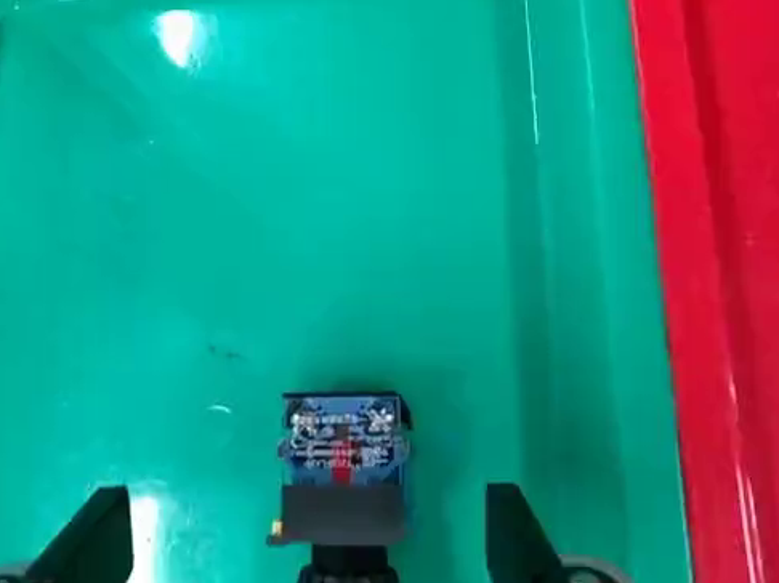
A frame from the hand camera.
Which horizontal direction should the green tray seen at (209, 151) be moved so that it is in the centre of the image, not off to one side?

right

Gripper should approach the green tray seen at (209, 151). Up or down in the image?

up

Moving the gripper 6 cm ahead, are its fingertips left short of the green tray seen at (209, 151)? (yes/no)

yes

